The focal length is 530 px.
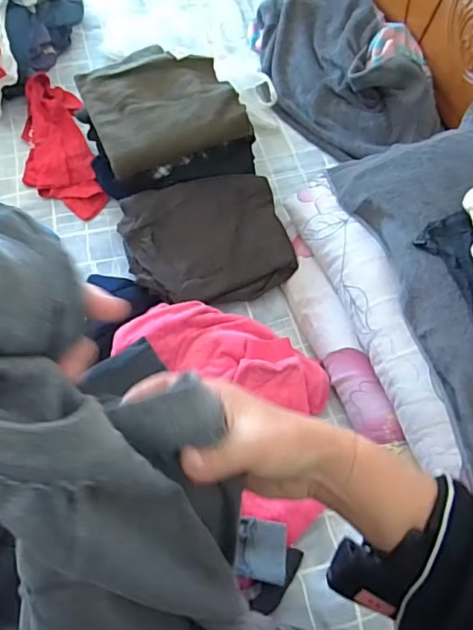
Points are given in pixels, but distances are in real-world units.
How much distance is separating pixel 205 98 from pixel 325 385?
58.5 cm

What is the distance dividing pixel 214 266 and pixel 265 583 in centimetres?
53.2

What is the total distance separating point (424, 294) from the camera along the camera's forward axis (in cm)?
81.9

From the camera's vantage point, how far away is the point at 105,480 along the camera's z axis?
0.23 m

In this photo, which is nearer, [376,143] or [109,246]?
[109,246]

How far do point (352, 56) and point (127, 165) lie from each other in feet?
2.16

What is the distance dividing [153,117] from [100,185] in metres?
0.20

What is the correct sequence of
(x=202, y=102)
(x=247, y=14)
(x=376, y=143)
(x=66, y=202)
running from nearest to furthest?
(x=202, y=102) → (x=66, y=202) → (x=376, y=143) → (x=247, y=14)

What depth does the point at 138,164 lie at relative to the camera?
0.98 m

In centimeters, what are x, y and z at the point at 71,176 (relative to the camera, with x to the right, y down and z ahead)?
(-35.7, -30.0, 111.1)

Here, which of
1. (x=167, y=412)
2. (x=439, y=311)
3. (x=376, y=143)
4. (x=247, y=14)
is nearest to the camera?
(x=167, y=412)

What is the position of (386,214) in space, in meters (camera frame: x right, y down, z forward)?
(0.253, -0.171, 0.894)

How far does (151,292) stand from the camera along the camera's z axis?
1004 millimetres

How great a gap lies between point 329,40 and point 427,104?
0.30 m

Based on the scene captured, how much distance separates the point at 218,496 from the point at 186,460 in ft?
0.23

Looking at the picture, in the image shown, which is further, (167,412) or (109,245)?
(109,245)

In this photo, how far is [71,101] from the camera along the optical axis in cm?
120.1

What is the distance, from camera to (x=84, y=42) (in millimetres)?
1305

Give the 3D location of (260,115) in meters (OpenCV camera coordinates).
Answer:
(0.058, -0.486, 1.255)

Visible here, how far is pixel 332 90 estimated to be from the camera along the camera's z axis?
1236 mm

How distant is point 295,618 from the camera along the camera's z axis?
79.8 cm

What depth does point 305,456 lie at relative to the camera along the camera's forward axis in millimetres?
312
